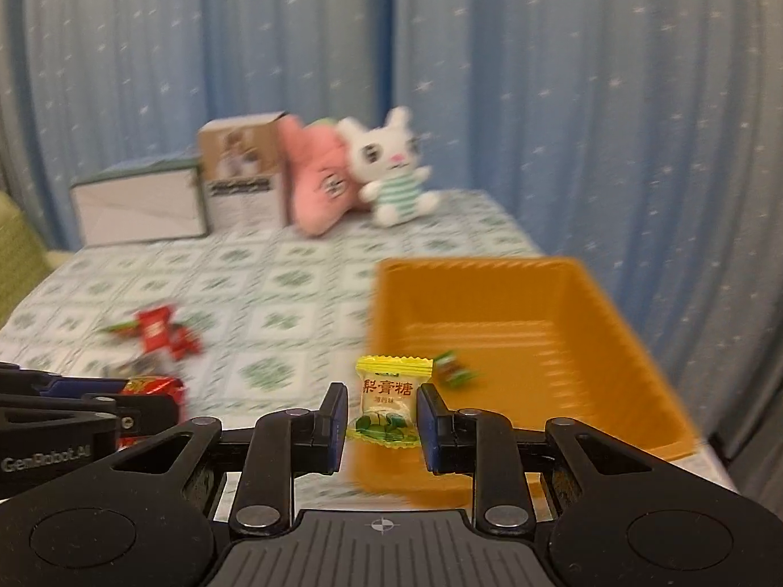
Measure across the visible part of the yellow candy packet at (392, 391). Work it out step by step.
Actual size ≈ 3.0 cm
Endpoints: (389, 447), (395, 357)
Apparent size = sqrt((395 - 389)^2 + (447 - 357)^2) = 90 px
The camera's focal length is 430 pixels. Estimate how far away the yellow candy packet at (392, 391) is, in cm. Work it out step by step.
Distance from the camera = focal length * actual size / apparent size = 430 * 3.0 / 90 = 14.3 cm
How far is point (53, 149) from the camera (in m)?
1.034
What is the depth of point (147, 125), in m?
0.931
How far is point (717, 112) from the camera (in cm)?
65.9
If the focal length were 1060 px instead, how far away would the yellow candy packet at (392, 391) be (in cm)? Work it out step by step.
Distance from the camera = focal length * actual size / apparent size = 1060 * 3.0 / 90 = 35.3 cm
